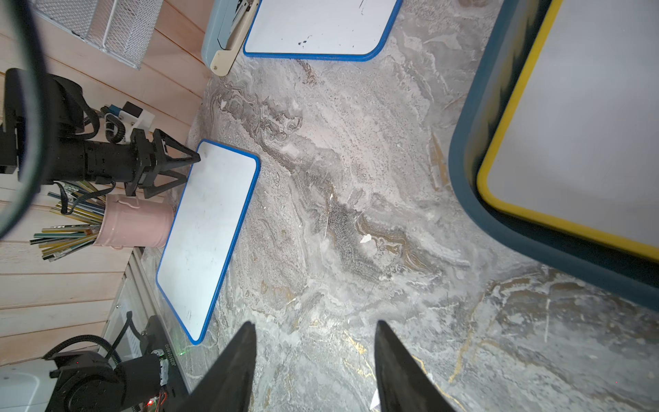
[request] the depth at the spot at pixel x=145, y=101 (inches)? Tell me briefly.
[reply] About 18.4 inches from the camera.
[request] Does the spot at pixel x=62, y=319 lie beyond 8.5 inches of the camera?
[reply] Yes
[request] Which is further off, the spot at pixel x=280, y=133 or the spot at pixel x=450, y=261? Answer in a sentence.
[reply] That's the spot at pixel x=280, y=133.
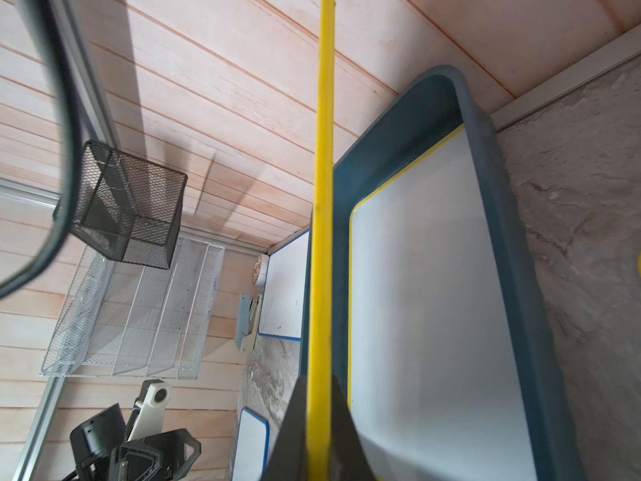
[request] the depth at the spot at pixel x=365, y=344 (inches)? Tell me briefly.
[reply] About 13.7 inches from the camera.
[request] Does the spot at pixel x=299, y=309 lie beyond 28 inches of the camera?
[reply] No
[request] Which is further off, the spot at pixel x=19, y=345 or the spot at pixel x=496, y=95? Answer in a sentence.
[reply] That's the spot at pixel x=19, y=345.
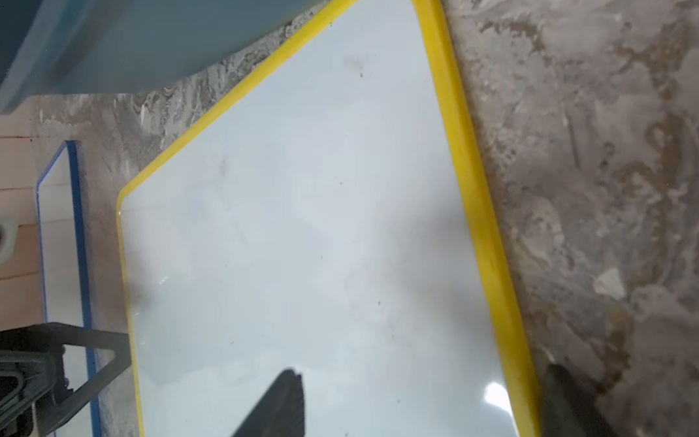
[request] the depth at the spot at pixel x=78, y=247 (inches)? Tell me briefly.
[reply] About 18.3 inches from the camera.
[request] Does the spot at pixel x=147, y=5 lie beyond 3 inches of the camera?
[reply] Yes
[request] Which is further off, the spot at pixel x=55, y=407 or the spot at pixel x=667, y=36? Answer in a sentence.
[reply] That's the spot at pixel x=55, y=407.
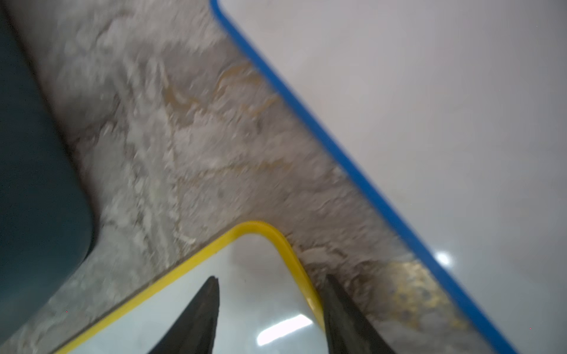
[request] the depth at the spot at pixel x=185, y=269 (inches)? Tell me briefly.
[reply] About 5.0 inches from the camera.
[request] Does the spot at pixel x=231, y=39 lie beyond 10 inches of the camera?
[reply] No
[request] Which is further off, the spot at pixel x=125, y=168 or the spot at pixel x=401, y=116? Answer in a sentence.
[reply] That's the spot at pixel x=125, y=168.
